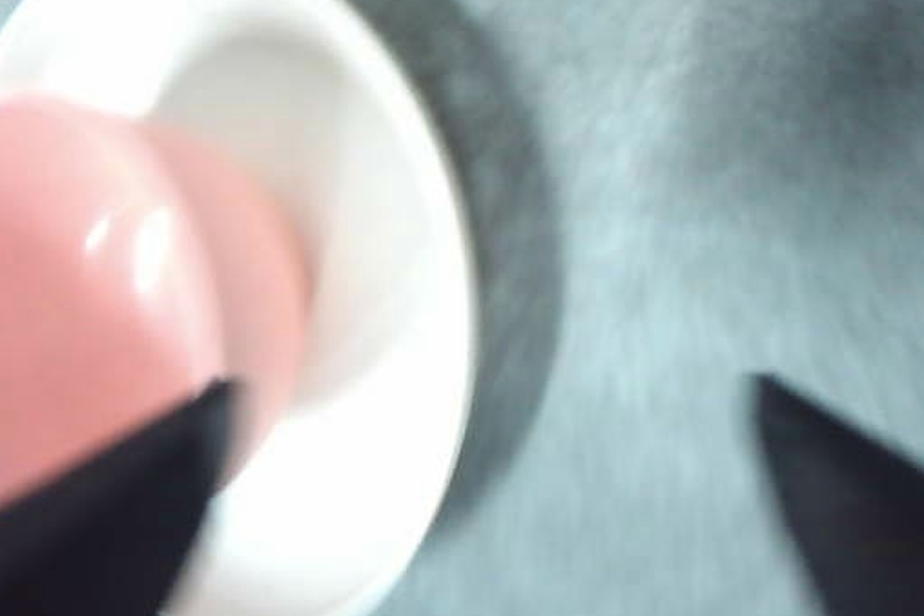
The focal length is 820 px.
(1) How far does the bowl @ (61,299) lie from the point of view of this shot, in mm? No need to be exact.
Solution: The bowl @ (61,299) sits about 248 mm away.
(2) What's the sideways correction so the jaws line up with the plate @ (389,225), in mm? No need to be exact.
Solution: It's 27 mm left.
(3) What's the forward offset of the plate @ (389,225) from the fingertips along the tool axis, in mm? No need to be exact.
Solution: Close to 86 mm.
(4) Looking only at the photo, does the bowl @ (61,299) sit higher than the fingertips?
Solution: Yes.
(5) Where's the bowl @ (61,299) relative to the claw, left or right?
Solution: Left, judging by the image.
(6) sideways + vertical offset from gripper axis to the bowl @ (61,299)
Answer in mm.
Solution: Shift 131 mm left and 44 mm down.
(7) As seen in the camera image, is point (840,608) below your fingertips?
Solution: Yes.
